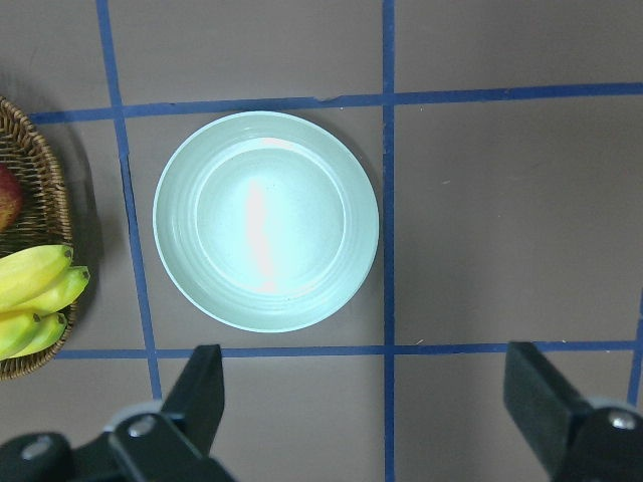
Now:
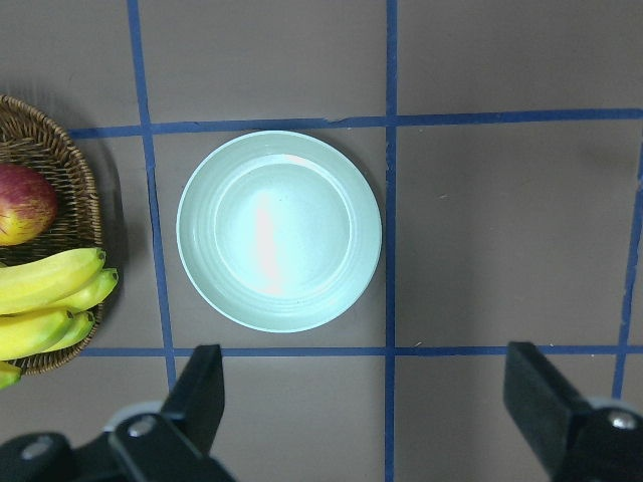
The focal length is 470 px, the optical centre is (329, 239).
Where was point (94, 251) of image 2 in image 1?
[60, 248]
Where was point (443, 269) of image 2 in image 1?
[446, 261]
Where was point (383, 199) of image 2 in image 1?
[380, 186]
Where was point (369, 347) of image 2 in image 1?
[366, 346]
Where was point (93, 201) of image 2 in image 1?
[60, 192]
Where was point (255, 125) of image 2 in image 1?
[238, 105]
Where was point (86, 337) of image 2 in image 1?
[59, 340]
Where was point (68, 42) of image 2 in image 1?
[28, 15]
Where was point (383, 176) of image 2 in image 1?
[379, 160]
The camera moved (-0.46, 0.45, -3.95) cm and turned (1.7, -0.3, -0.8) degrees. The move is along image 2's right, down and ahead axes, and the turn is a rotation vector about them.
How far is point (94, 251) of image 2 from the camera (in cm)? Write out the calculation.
Match in image 1: (60, 248)
Lens distortion: small
Without the rotation = (60, 248) rotated by (-1.7, 0.3, 0.8) degrees = (63, 258)
Disparity in x = 63 - 94 = -31 px
Pixels from centre = 63 - 329 = -266 px
Depth = (focal length * move right - pixels from centre * move ahead) / disparity = (470 * (-0.46) - (-266) * (-3.95)) / (-31) = (-216.2 - 1050.7) / (-31) = -1266.9 / (-31) = 40.9 cm
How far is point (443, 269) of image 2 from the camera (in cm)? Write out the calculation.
Match in image 1: (446, 261)
Lens distortion: small
Without the rotation = (446, 261) rotated by (-1.7, 0.3, 0.8) degrees = (448, 277)
Disparity in y = 277 - 269 = 8 px, too small to triangulate
Depth ~ 47.5 cm
